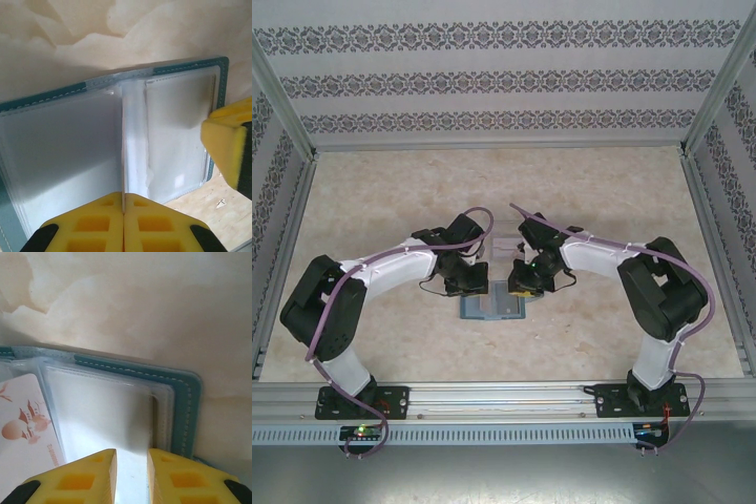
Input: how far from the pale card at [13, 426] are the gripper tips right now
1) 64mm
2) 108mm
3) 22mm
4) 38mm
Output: 1
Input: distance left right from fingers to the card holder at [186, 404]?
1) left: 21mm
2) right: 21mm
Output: 2
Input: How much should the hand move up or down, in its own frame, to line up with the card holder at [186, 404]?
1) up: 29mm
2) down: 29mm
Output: 1
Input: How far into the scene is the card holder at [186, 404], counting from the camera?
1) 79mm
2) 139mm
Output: 1
